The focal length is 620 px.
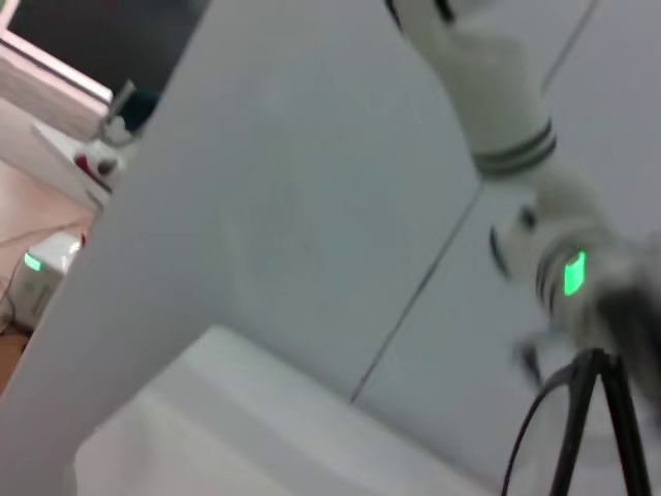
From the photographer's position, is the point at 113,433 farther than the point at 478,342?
No

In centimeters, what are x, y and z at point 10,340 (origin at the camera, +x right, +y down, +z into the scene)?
(-81.6, 22.6, 157.8)

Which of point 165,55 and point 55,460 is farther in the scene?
point 165,55

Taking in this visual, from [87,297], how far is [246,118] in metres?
0.296

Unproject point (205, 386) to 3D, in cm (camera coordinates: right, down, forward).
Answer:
(-12.2, 12.6, 57.8)

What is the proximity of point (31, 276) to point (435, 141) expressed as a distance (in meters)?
1.256

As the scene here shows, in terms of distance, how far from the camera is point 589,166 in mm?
721

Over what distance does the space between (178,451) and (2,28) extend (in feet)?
11.642

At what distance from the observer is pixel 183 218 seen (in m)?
0.754

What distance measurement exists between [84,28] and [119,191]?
117.45 inches

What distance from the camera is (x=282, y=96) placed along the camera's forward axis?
2.387 feet

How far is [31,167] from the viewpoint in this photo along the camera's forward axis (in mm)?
2599

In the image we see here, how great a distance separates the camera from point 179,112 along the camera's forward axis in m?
0.738

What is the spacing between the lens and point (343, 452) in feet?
2.017

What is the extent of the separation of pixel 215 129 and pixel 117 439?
407 mm

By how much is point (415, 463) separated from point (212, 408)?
0.872 feet

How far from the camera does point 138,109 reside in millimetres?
1041

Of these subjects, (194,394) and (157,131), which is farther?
(157,131)

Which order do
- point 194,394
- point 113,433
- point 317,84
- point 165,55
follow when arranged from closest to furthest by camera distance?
point 113,433
point 194,394
point 317,84
point 165,55

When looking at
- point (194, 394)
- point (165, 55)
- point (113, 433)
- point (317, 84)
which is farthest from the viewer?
point (165, 55)

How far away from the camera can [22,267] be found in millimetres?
1595

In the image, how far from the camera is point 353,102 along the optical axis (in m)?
0.723

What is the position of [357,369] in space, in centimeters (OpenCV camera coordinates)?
(2.5, 14.6, 76.5)
